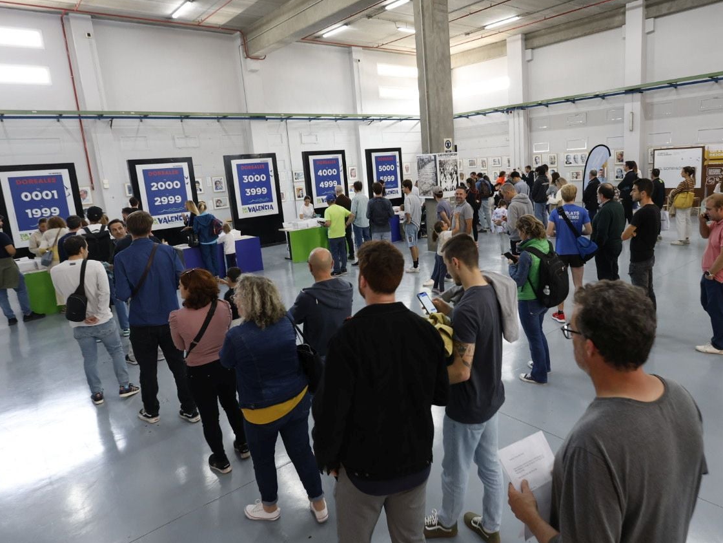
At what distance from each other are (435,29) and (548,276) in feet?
22.1

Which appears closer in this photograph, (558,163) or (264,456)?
(264,456)

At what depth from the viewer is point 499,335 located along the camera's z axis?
87.2 inches

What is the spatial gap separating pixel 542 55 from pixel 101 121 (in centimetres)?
1334

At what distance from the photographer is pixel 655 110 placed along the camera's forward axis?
12590 mm

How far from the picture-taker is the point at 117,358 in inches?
185

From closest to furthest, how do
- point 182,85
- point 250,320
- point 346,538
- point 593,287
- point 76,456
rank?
point 593,287
point 346,538
point 250,320
point 76,456
point 182,85

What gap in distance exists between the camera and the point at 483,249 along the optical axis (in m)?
9.83

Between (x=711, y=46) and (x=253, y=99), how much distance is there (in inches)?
504

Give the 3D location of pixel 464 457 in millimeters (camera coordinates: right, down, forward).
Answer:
(526, 927, 2301)

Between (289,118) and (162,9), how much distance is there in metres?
4.11

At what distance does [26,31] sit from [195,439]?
454 inches

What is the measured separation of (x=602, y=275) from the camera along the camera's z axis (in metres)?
5.39

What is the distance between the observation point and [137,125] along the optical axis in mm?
12445

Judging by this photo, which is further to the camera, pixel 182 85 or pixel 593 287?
pixel 182 85

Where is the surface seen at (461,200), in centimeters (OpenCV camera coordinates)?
(156, -109, 688)

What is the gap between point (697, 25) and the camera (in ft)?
37.2

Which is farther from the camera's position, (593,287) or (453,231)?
(453,231)

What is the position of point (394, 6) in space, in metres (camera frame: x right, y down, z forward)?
(0.88, -6.68, 11.36)

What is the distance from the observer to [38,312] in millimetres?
8028

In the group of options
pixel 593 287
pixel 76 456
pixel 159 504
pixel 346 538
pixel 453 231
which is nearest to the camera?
pixel 593 287

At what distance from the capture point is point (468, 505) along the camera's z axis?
277 cm

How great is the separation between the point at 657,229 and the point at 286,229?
756 cm
